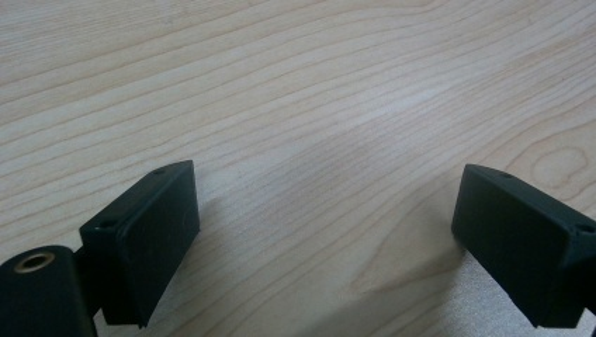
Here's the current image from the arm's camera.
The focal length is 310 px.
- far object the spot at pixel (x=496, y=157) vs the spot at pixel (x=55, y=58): The spot at pixel (x=55, y=58)
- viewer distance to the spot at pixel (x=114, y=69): 5.3 inches
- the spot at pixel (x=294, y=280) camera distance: 3.9 inches
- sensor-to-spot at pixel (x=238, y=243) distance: 4.1 inches
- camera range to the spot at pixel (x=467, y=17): 5.8 inches
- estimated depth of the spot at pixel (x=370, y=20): 5.7 inches
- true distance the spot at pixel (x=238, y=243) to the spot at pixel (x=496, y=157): 4.0 inches
